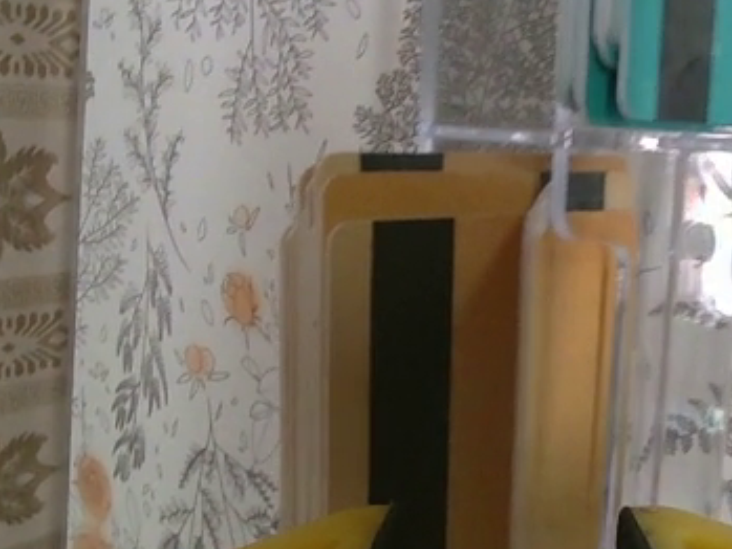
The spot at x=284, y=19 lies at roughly 27.3 cm from the camera.
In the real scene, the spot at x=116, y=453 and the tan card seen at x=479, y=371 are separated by 29.8 cm, point to point.
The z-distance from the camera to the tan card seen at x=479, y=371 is 11.1 cm.
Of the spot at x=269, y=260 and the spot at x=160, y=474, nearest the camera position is the spot at x=269, y=260.
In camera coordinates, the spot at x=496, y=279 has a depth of 11.0 cm.
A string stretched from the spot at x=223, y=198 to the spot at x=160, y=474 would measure 12.4 cm.
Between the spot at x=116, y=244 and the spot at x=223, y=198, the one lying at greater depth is the spot at x=116, y=244.
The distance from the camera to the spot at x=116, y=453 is 37.6 cm.
